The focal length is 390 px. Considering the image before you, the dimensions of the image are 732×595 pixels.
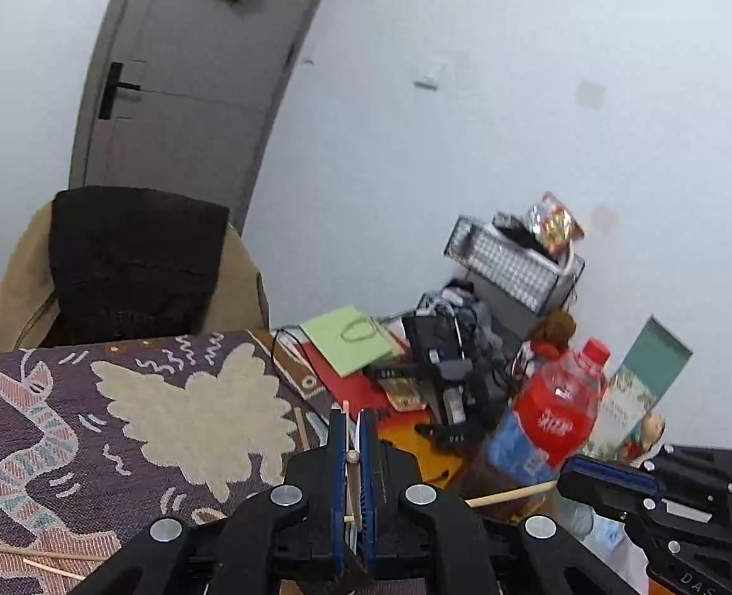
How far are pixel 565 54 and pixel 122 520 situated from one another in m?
1.160

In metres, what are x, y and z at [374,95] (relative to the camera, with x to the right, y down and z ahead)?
(0.034, -0.677, 1.171)

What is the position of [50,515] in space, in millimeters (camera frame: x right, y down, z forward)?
(-303, 205, 233)

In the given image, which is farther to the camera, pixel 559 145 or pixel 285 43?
pixel 285 43

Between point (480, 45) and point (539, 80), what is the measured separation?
0.719 feet

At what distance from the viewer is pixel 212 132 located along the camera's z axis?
4.883 ft

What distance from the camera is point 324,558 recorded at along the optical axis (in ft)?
0.194

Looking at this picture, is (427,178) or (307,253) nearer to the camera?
(427,178)

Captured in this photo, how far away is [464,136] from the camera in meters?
0.941

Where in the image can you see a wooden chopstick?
[352, 457]

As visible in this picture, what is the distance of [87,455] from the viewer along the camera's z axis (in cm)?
31.4

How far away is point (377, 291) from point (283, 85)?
43.40 inches

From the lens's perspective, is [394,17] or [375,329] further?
[394,17]

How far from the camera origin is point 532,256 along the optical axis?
66.7 centimetres

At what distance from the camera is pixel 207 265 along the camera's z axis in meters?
0.606

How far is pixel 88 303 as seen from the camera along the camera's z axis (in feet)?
1.583

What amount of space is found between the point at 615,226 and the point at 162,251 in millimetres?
854

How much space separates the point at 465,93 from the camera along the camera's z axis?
924mm
